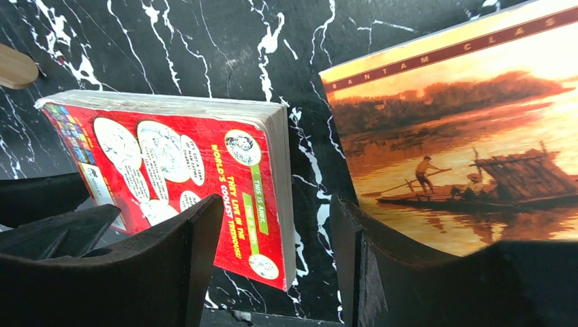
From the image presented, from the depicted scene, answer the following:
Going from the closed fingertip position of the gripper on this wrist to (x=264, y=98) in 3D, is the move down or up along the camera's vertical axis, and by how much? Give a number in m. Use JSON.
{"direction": "up", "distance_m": 0.056}

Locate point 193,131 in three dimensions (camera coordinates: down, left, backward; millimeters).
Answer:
(-20, 55, -168)

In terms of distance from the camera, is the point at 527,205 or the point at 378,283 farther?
the point at 527,205

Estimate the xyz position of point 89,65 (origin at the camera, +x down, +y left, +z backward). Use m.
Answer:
(-0.076, 0.150, -0.220)

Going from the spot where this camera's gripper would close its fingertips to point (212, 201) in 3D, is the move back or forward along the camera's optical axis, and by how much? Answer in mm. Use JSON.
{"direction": "back", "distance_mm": 22}

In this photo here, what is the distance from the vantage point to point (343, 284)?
0.110 m

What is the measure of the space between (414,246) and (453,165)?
5.6cm

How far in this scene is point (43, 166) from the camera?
0.326 m

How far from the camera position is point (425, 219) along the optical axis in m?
0.135

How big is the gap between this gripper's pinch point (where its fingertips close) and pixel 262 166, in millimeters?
21

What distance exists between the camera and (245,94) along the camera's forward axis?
0.171m

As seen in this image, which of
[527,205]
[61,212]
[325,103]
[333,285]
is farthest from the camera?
[61,212]

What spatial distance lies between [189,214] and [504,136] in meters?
0.120

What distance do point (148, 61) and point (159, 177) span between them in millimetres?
78

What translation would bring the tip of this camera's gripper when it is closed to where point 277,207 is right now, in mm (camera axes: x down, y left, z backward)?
(6, -1, -20)

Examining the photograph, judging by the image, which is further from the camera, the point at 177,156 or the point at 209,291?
the point at 209,291

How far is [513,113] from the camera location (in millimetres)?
102

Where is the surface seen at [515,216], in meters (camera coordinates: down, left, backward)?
(0.020, -0.090, -0.117)

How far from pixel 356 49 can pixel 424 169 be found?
0.204ft

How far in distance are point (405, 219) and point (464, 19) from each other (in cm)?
8.7

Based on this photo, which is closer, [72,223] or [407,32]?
[407,32]

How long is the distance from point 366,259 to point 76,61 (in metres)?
0.257

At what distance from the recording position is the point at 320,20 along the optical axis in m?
0.136

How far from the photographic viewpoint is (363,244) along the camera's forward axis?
0.274 ft

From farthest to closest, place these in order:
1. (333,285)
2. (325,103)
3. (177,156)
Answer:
(333,285)
(177,156)
(325,103)

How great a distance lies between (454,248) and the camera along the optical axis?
135 millimetres

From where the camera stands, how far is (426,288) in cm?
4.9
